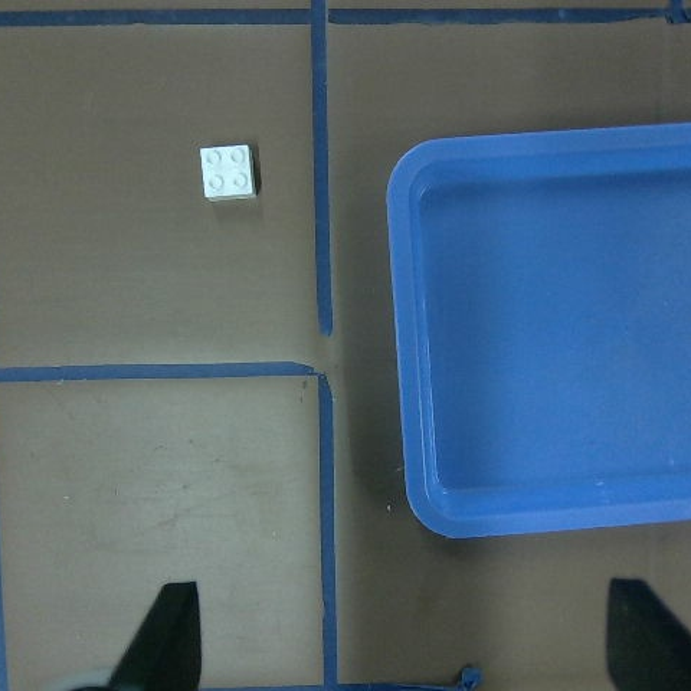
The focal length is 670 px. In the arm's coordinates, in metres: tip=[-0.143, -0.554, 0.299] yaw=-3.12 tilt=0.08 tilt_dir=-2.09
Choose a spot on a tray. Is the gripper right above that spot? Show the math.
Tray: at (602, 287)
Spot straight below the gripper: (359, 408)
Error right in the image ≈ 0.173 m
Error up in the image ≈ 0.082 m
Image right, in the arm's axes = (cos(yaw), sin(yaw)) = (cos(-3.12), sin(-3.12)) = (-1.000, -0.022)
Image up, in the arm's axes = (-sin(yaw), cos(yaw)) = (0.022, -1.000)
Move = error right × image right + error up × image up = 0.173 × (-1.000, -0.022) + 0.082 × (0.022, -1.000) = (-0.171, -0.086) m
Target = tip + move = (-0.143, -0.554) + (-0.171, -0.086) = (-0.314, -0.640) m
Distance to move = √((-0.171)² + (-0.086)²) = 0.191 m
Lined up (within 0.02 m)? 0.191 ≥ 0.02, so no
